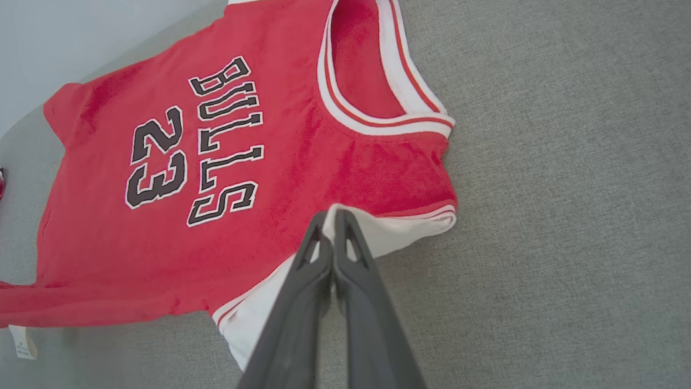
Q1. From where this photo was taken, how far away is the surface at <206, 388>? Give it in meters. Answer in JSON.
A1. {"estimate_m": 0.23}

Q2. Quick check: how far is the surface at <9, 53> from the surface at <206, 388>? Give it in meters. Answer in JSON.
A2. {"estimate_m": 0.77}

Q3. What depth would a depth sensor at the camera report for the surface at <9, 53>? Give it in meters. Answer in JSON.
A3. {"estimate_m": 0.60}

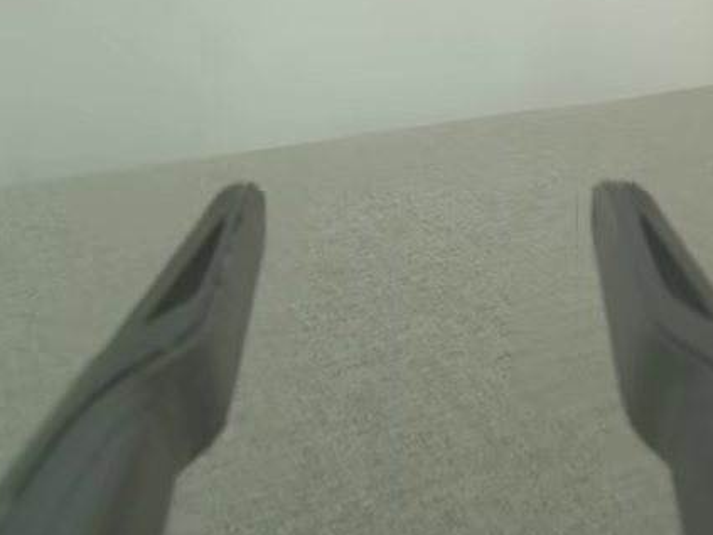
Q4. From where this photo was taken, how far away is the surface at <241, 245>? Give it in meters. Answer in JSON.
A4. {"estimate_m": 0.10}

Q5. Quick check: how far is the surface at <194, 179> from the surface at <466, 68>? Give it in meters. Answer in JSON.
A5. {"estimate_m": 0.31}

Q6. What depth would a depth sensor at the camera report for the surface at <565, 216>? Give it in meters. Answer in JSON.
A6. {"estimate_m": 0.36}

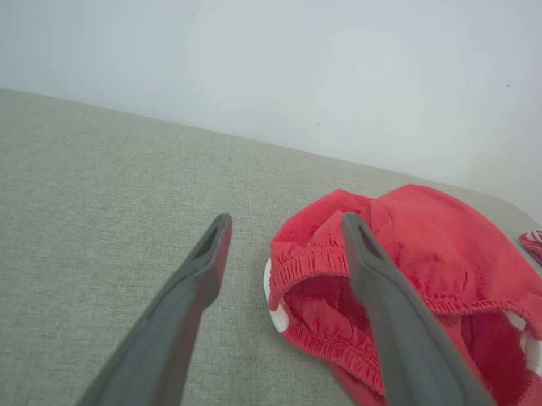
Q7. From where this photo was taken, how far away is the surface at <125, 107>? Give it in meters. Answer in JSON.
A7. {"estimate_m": 0.54}

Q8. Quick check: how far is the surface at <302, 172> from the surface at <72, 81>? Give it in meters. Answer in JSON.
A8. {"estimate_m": 0.46}

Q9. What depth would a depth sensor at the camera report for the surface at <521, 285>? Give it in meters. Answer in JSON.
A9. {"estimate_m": 0.18}

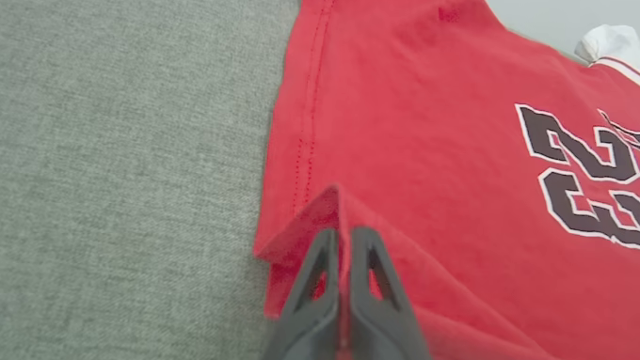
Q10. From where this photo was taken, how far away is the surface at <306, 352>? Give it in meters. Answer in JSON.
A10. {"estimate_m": 0.07}

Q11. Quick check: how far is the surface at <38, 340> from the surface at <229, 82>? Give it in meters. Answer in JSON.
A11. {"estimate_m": 0.12}

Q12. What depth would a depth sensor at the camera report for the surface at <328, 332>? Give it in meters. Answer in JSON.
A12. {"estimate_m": 0.08}

